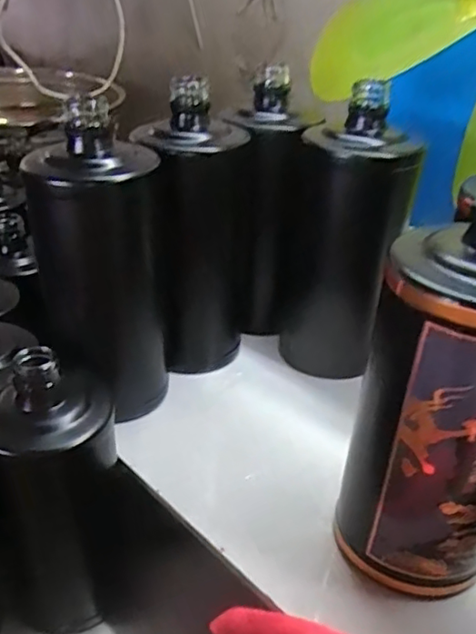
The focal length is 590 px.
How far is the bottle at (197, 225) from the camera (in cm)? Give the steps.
Edges: (178, 76), (224, 367)
Physical span ≈ 20.7 cm
Span in the image = sqrt((224 - 178)^2 + (367 - 76)^2) = 295 px
Depth = focal length * physical span / span in the image = 590 * 20.7 / 295 = 41.4 cm
